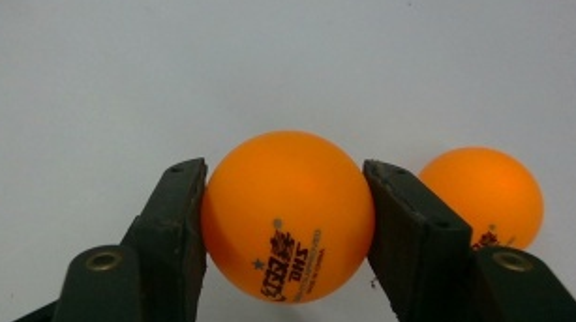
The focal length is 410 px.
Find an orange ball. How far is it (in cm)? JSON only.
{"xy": [288, 218], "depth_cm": 6.6}
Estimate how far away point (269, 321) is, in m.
0.142
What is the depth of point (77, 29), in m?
0.201
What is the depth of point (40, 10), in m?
0.207
